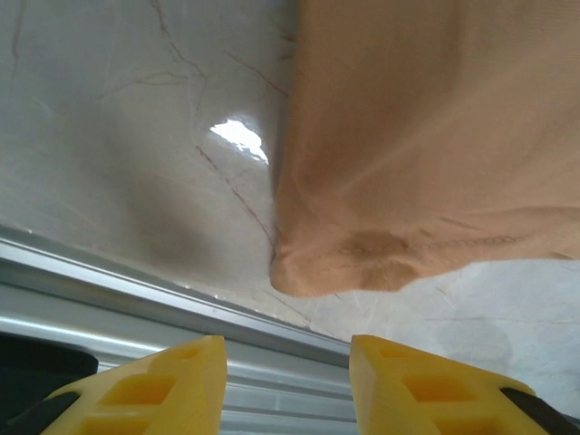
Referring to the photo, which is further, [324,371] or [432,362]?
[324,371]

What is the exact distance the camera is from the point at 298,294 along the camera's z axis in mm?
117

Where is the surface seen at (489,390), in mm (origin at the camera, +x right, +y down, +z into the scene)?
(36, 30, 62)

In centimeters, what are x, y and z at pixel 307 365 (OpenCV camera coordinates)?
(1.1, 7.1, 17.1)

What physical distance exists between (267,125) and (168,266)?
0.165 feet

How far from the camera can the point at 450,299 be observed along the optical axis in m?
0.144

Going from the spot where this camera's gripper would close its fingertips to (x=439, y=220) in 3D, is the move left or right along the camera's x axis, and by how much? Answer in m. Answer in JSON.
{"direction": "right", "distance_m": 0.046}

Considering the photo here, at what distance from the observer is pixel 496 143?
3.51 inches

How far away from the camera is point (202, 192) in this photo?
0.083m

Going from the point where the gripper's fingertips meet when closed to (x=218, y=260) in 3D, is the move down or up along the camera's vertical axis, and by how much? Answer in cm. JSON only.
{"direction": "up", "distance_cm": 2.3}

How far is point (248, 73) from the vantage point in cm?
6.6

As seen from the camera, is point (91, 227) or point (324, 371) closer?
point (91, 227)

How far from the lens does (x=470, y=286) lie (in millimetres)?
139

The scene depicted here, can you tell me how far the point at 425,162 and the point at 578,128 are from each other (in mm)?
41

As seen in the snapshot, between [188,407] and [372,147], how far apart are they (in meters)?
0.065

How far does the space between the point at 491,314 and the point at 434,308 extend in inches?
1.45

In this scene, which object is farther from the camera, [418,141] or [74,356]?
[74,356]

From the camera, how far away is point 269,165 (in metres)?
0.082

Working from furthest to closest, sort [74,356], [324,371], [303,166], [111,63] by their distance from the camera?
[324,371]
[74,356]
[303,166]
[111,63]

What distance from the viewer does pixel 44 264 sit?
0.109 metres

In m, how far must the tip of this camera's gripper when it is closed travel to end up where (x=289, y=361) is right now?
0.078

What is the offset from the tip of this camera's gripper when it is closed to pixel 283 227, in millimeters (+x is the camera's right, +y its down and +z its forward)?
(-1, -33, 3)

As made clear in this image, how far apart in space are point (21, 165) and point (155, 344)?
0.083 meters

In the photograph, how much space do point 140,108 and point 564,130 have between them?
101 millimetres

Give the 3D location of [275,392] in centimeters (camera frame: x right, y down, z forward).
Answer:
(-0.4, 8.9, 18.0)

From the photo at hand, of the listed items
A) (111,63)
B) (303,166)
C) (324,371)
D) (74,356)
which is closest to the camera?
(111,63)

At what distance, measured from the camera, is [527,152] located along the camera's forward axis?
93 millimetres
